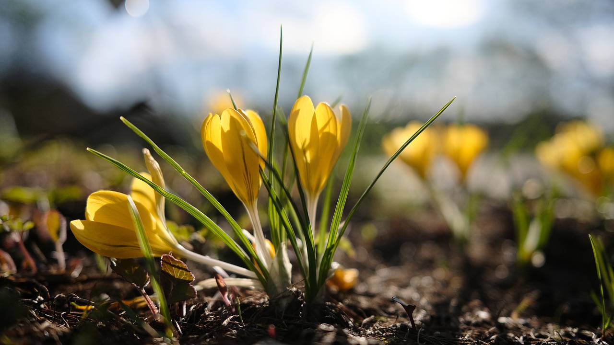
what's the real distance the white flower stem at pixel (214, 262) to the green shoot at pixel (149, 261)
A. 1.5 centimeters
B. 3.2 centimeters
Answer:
B.
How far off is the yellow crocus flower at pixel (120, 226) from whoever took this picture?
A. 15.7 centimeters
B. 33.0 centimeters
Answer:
A.
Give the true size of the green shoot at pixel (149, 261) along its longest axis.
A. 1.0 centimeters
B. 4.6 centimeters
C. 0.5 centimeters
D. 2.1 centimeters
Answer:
B.
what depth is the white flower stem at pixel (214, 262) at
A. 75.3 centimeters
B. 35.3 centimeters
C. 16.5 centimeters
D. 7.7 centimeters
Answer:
C.
